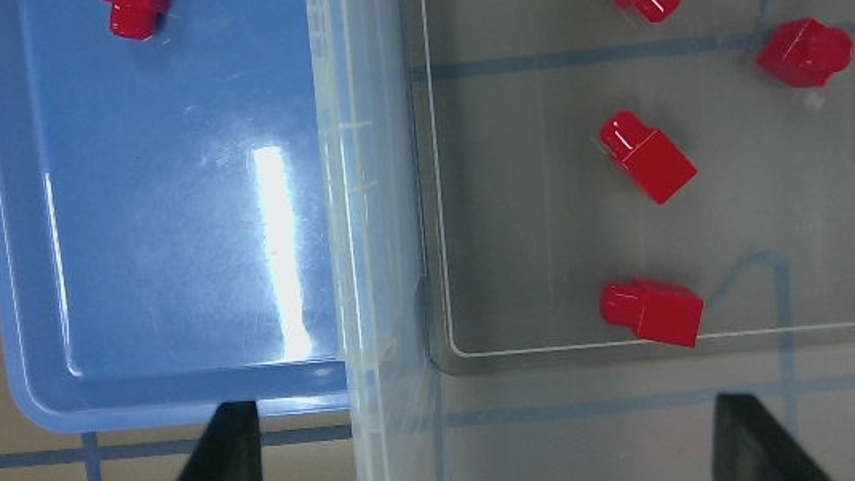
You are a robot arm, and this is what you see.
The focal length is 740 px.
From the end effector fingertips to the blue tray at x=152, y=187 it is 389 millimeters.
